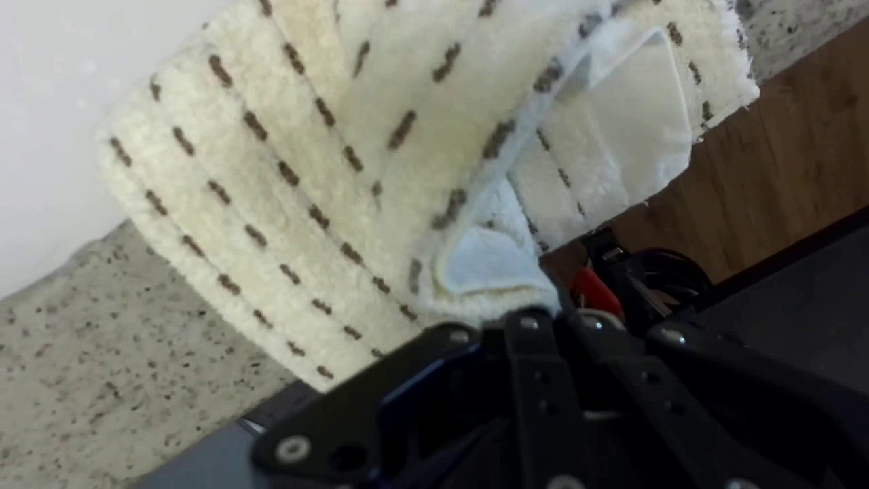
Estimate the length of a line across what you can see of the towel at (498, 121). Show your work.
Real size: about 23.2 cm
Endpoints: (149, 241), (737, 40)
Size in pixels = sqrt((737 - 149)^2 + (241 - 40)^2) = 621 px
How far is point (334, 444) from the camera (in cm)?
8.6
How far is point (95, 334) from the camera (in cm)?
20.1
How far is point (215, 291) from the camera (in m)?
0.187
